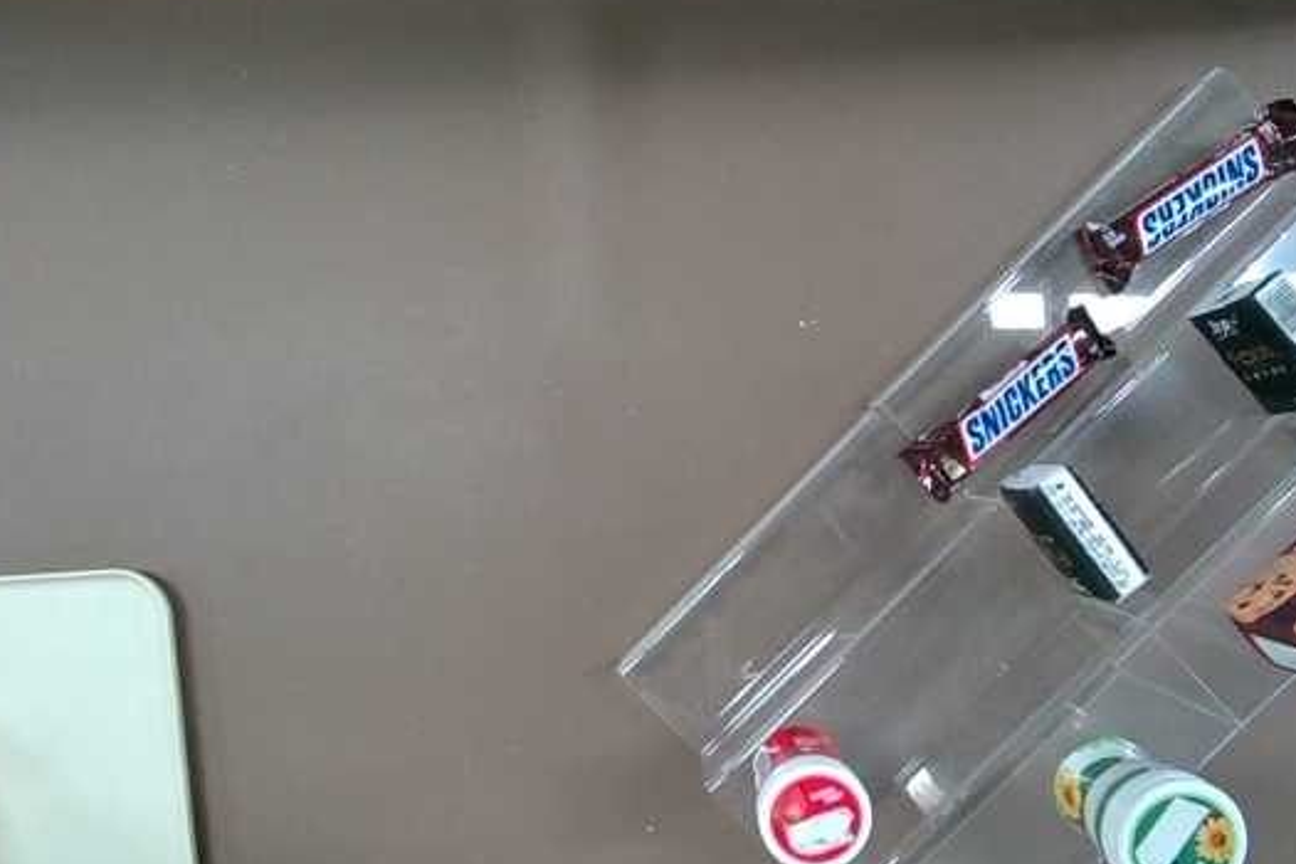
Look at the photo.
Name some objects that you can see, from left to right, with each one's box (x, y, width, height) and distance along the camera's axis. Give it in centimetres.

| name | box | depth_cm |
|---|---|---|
| chocolate bar | [899, 306, 217, 198] | 52.6 |
| chocolate bar | [1000, 464, 150, 138] | 45.0 |

